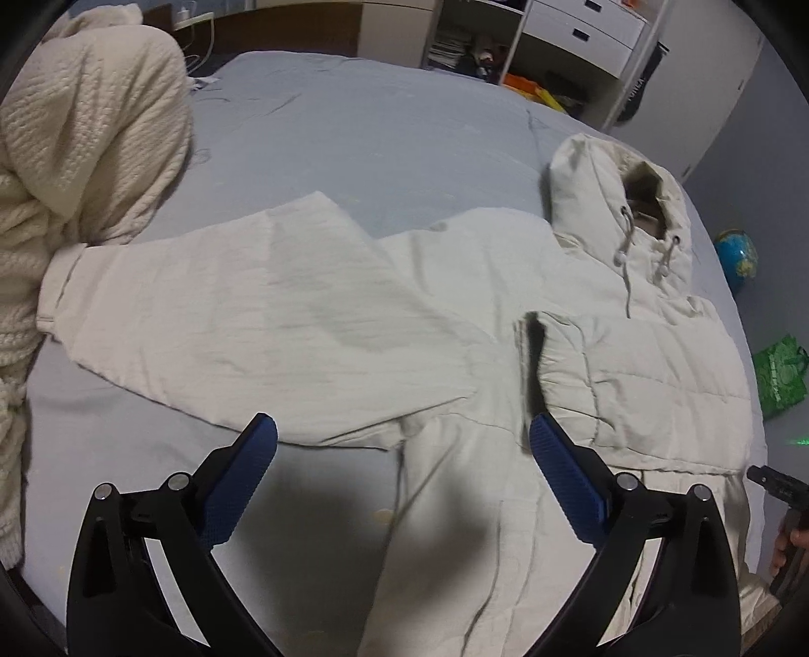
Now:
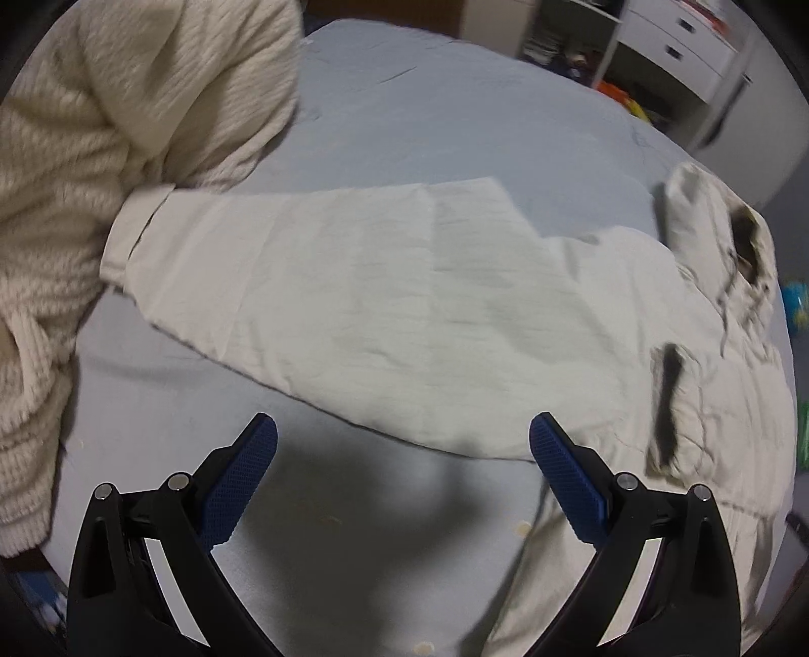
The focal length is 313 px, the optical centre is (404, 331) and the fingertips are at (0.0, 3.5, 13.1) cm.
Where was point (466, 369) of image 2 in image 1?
[296, 367]
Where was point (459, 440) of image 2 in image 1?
[296, 432]
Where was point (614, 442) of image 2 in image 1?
[459, 422]
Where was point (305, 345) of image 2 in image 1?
[174, 364]
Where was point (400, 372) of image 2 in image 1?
[243, 377]
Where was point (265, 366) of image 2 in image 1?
[150, 385]
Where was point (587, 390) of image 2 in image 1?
[420, 373]
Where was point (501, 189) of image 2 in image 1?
[328, 200]
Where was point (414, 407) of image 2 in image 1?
[255, 405]
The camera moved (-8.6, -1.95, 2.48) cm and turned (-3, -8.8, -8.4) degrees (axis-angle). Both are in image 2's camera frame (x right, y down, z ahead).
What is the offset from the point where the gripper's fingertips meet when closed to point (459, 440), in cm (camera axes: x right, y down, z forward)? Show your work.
Match in image 1: (296, 432)
Lens distortion: too large to triangulate
Depth ~ 17.7 cm
Right of the camera ~ 3.3 cm
Down from the camera ~ 6.5 cm
Offset = (right, down, depth) - fingertips = (3.3, 6.5, 17.7) - (0.0, 3.5, 13.1) = (3.3, 3.0, 4.6) cm
If I closed now, would that point be between the fingertips? no
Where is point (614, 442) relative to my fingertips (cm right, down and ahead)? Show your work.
Match in image 1: (459, 422)
Lens distortion: too large to triangulate
Depth ~ 17.1 cm
Right of the camera ~ 14.6 cm
Down from the camera ~ 7.7 cm
Offset = (right, down, depth) - fingertips = (14.6, 7.7, 17.1) - (0.0, 3.5, 13.1) = (14.6, 4.2, 4.0) cm
If I closed now, would that point be between the fingertips? no
